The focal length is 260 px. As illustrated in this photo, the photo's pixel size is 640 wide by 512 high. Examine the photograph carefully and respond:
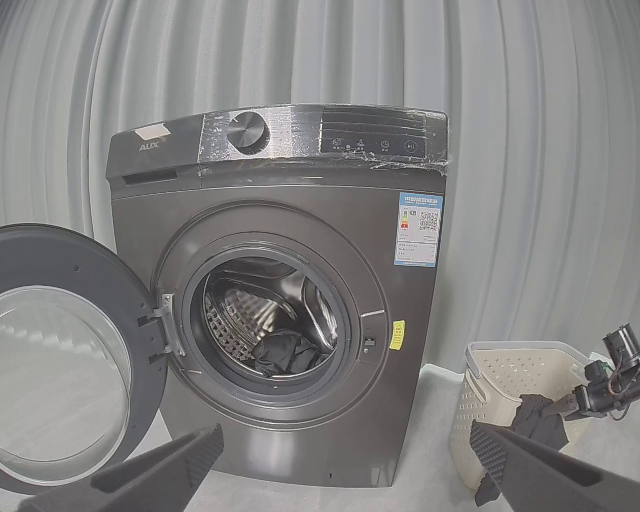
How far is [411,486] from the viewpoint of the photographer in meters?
0.523

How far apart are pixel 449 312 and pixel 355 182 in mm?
883

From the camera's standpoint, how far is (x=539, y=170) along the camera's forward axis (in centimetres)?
80.1

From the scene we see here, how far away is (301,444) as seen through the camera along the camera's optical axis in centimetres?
50.4

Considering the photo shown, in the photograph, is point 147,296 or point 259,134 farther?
point 147,296

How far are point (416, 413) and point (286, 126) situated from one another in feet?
3.167

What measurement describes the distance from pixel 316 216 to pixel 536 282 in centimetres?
106.5

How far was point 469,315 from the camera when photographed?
0.978m

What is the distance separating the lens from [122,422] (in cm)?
31.8

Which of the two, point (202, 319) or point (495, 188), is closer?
point (202, 319)

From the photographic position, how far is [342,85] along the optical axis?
0.870 metres

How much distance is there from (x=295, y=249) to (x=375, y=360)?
0.795 feet

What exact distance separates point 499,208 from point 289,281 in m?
0.823

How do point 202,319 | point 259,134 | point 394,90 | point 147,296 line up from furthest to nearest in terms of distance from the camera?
point 394,90, point 202,319, point 147,296, point 259,134

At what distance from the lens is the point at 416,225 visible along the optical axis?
1.271 feet

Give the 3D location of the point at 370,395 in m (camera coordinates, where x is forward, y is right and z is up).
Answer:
(0.457, 0.096, -0.269)

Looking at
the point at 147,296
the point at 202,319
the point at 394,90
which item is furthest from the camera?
the point at 394,90

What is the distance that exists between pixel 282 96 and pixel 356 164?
2.359 feet

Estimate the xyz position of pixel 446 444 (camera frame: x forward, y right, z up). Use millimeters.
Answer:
(654, 402, -598)

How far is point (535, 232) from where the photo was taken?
86.7 centimetres

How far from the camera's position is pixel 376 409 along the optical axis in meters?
0.463

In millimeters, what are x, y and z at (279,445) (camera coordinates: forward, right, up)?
(511, -102, -432)

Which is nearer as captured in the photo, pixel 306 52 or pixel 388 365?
pixel 388 365
